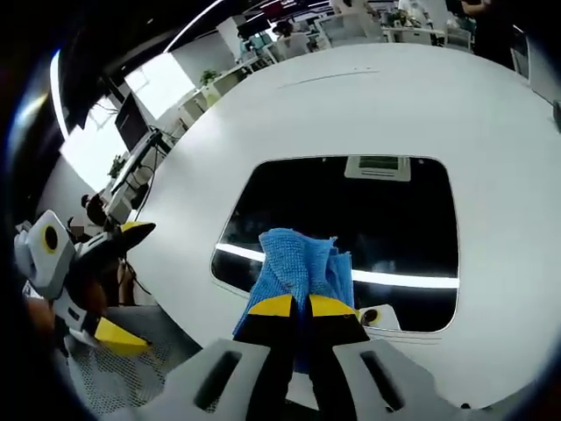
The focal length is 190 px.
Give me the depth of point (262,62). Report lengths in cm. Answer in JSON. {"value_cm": 277.3}
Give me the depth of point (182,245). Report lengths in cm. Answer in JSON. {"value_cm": 23.6}
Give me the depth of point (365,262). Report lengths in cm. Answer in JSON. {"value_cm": 12.7}
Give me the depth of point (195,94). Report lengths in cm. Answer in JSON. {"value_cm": 318.2}
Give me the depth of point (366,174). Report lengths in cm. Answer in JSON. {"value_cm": 16.9}
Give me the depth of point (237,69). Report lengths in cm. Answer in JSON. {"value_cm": 292.6}
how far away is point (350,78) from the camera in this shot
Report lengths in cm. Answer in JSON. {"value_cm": 33.9}
